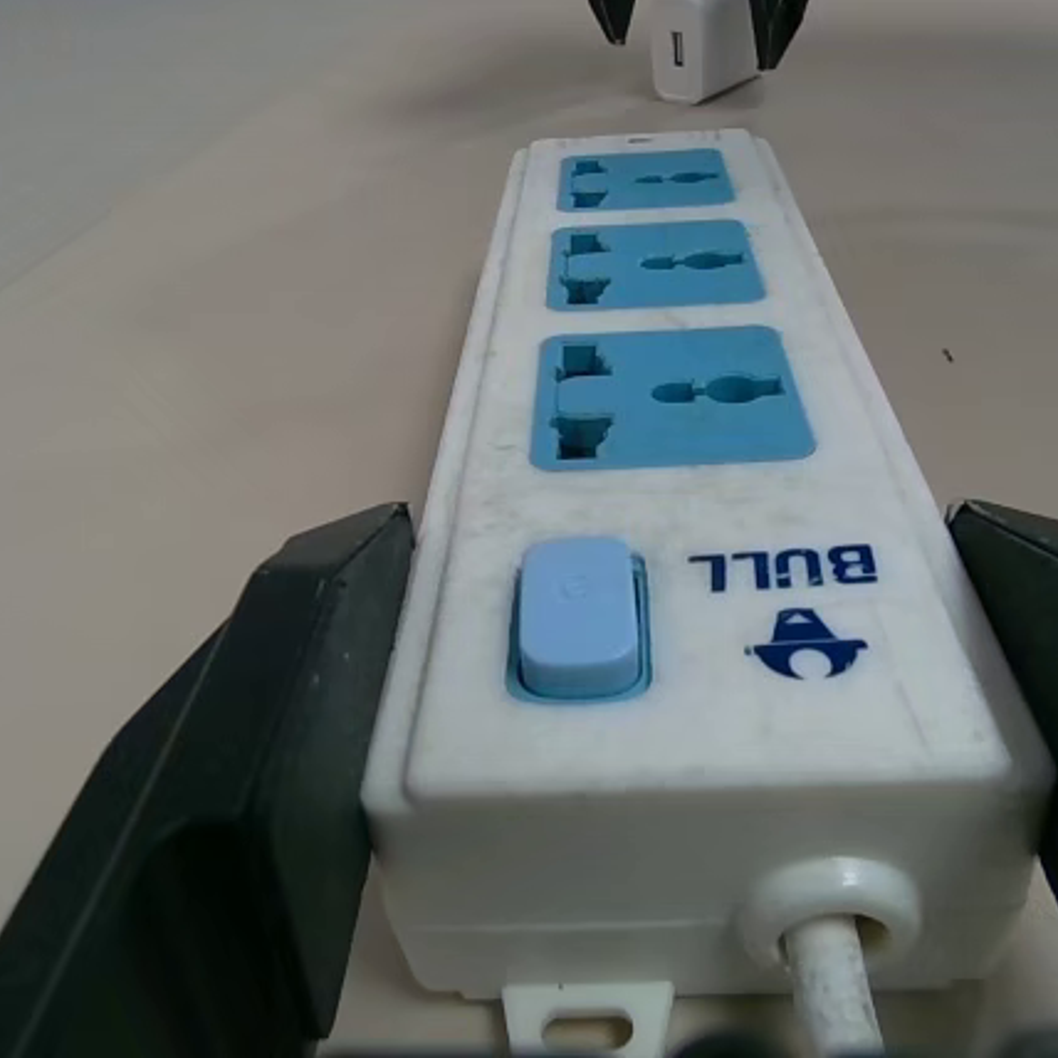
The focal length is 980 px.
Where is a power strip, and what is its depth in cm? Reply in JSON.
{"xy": [703, 713], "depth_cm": 8.1}
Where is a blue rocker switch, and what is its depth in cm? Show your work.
Location: (577, 636)
Edges: (517, 617), (639, 617)
Size in the image = 639 − 517 = 122 px
True size ≈ 1.1 cm
Depth = focal length × true size ÷ size in the image = 980 × 1.1 ÷ 122 = 8.8 cm
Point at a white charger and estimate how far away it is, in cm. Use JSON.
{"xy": [703, 50], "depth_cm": 32.2}
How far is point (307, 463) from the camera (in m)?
0.179
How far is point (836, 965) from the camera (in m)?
0.076
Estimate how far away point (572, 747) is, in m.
0.079
